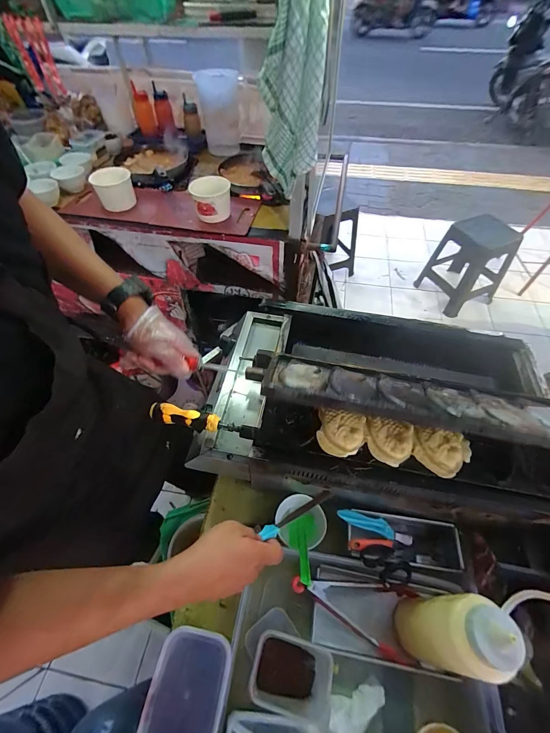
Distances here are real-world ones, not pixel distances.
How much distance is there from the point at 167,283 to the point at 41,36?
0.664 m

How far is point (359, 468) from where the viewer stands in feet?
1.617

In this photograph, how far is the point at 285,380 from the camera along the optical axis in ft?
1.552

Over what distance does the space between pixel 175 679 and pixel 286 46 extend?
3.028 ft

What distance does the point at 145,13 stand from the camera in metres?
0.761

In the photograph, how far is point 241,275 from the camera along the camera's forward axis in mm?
1060

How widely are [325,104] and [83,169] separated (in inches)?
29.97

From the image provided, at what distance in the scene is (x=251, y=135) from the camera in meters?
1.094

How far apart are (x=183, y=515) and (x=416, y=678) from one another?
54.4cm

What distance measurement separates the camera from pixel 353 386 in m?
0.489

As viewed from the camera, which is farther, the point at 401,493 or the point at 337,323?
the point at 337,323

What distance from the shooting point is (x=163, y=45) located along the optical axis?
0.963m

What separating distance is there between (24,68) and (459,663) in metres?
1.603

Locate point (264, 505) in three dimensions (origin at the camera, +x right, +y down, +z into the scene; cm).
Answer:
(-2.0, 28.4, 64.2)

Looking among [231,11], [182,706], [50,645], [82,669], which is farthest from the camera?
[82,669]

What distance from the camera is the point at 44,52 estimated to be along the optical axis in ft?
2.734

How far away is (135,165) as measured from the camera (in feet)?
3.392

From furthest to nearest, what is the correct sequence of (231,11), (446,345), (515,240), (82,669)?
(515,240) > (82,669) > (231,11) > (446,345)

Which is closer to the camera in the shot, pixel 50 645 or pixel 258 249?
pixel 50 645

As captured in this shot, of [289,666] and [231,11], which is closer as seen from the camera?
[289,666]

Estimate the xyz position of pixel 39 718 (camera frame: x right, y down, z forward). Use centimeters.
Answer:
(-60.2, 89.8, 80.3)

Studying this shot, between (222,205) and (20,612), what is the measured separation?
0.853 metres

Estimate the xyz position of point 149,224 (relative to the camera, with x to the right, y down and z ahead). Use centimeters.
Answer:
(-34.0, -38.5, 85.4)
